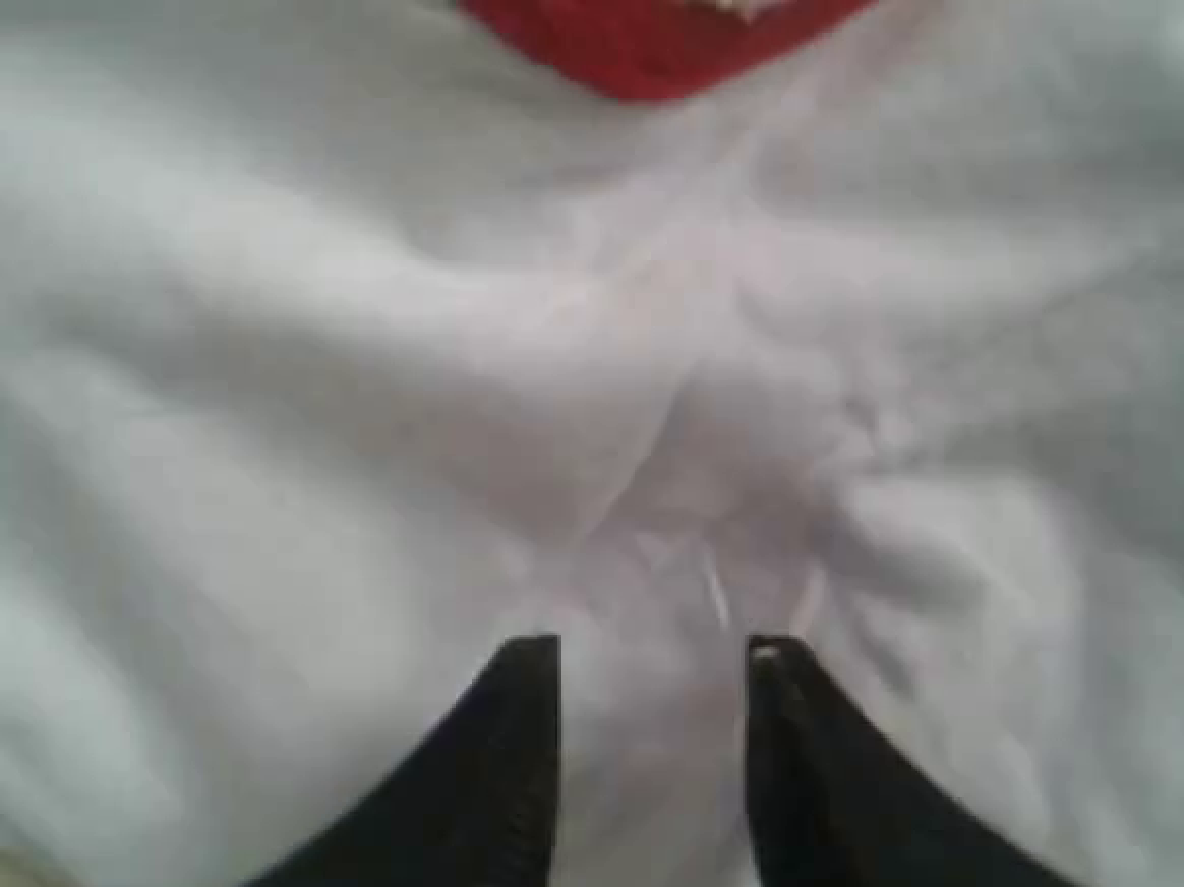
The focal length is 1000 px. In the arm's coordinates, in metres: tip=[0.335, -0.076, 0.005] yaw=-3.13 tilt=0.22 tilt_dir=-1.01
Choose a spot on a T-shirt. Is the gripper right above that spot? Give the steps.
T-shirt: at (308, 407)
Where the gripper would land: (681, 624)
Gap right in the image ≈ -0.057 m
Gap up in the image ≈ 0.031 m
Image right, in the arm's axes = (cos(yaw), sin(yaw)) = (cos(-3.13), sin(-3.13)) = (-1.000, -0.012)
Image up, in the arm's axes = (-sin(yaw), cos(yaw)) = (0.012, -1.000)
Move = gap right * image right + gap up * image up = -0.057 * (-1.000, -0.012) + 0.031 * (0.012, -1.000) = (0.057, -0.030) m
Goal = tip + move = (0.335, -0.076) + (0.057, -0.030) = (0.392, -0.106) m
Distance to move = sqrt(0.057^2 + (-0.030)^2) = 0.064 m
Lined up (within 0.02 m)? 0.064 >= 0.02, so no
